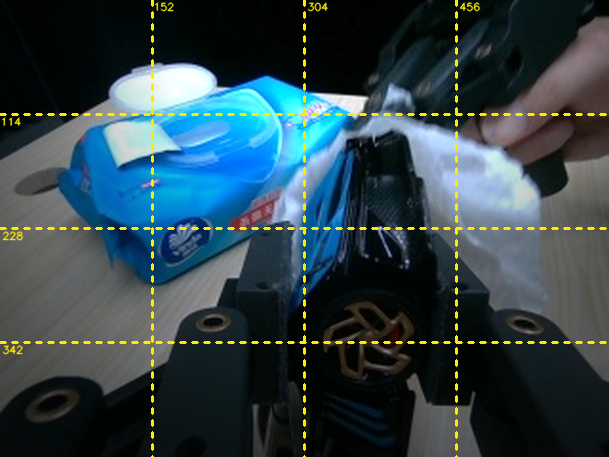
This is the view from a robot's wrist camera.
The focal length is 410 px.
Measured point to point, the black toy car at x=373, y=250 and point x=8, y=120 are 2542 millimeters apart.
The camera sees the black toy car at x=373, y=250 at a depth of 78 millimeters.
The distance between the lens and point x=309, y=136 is 300 millimeters.
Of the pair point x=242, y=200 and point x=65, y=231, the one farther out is point x=65, y=231.
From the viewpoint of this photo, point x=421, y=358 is 80 millimeters away.
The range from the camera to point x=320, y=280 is 78 millimeters.
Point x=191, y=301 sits 256 millimeters from the camera.
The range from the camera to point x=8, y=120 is 2061 millimeters.
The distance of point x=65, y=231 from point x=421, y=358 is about 322 millimeters.
